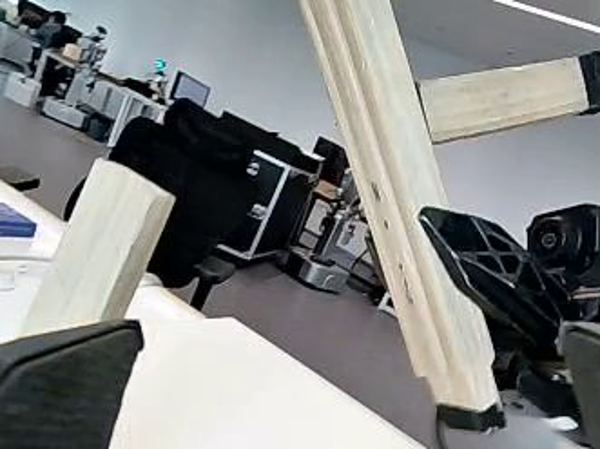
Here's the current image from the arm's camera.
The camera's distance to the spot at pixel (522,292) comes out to 240 mm.
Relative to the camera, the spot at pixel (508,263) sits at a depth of 240 mm.
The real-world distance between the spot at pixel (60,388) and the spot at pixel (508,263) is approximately 209 mm.
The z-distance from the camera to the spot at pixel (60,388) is 72 mm.
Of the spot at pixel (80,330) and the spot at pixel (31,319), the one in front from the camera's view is the spot at pixel (80,330).
